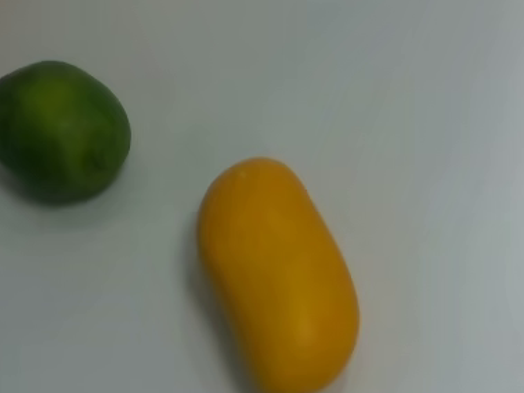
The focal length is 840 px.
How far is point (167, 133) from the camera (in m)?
0.362
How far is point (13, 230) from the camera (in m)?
0.340
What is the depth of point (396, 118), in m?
0.368
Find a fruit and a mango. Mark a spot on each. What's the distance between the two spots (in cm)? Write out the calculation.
Fruit: at (55, 130), depth ≈ 30.6 cm
Mango: at (277, 277), depth ≈ 28.8 cm
Offset across the image ≈ 9.6 cm
Depth offset = 30.6 - 28.8 = 1.8 cm
Straight-line distance = √(offset across the image² + depth offset²) = √(9.6² + 1.8²) = 9.8 cm
